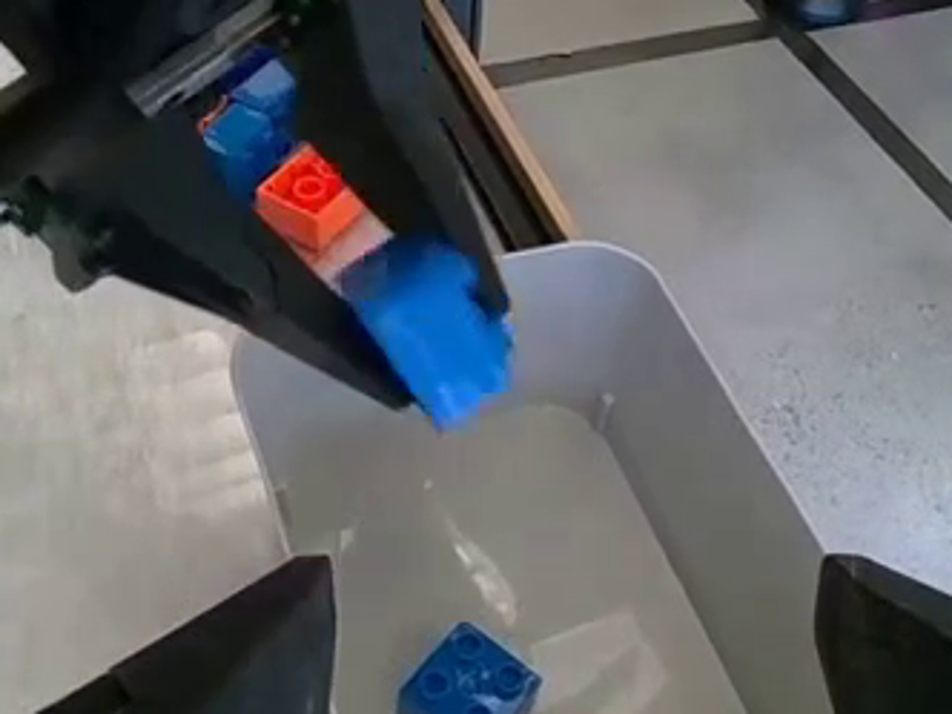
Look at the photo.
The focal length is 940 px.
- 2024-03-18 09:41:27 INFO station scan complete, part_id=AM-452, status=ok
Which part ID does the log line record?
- The log line records the part ID AM-452.
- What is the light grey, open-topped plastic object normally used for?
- Storing or carrying things
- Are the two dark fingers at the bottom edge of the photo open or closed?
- The gripper is open, with its two fingers spread wide apart.
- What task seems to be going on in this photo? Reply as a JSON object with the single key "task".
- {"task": "tipping toy bricks into a plastic container"}
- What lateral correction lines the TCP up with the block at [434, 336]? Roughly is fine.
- Estimate: 20 mm to the left.
